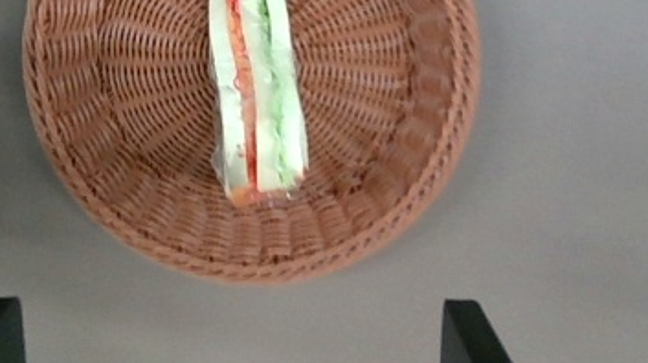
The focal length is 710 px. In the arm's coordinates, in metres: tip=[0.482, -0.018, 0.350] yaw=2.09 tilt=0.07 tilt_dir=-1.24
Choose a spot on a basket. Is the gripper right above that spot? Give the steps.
Basket: at (140, 55)
Where the gripper would land: (300, 102)
Error right in the image ≈ -0.117 m
Error up in the image ≈ 0.019 m
Image right, in the arm's axes = (cos(yaw), sin(yaw)) = (cos(2.09), sin(2.09)) = (-0.496, 0.868)
Image up, in the arm's axes = (-sin(yaw), cos(yaw)) = (-0.868, -0.496)
Move = error right · image right + error up · image up = -0.117 · (-0.496, 0.868) + 0.019 · (-0.868, -0.496) = (0.042, -0.111) m
Goal = tip + move = (0.482, -0.018) + (0.042, -0.111) = (0.524, -0.129) m
Length of the move = √(0.042² + (-0.111)²) = 0.119 m
Lined up (within 0.02 m)? 0.119 ≥ 0.02, so no
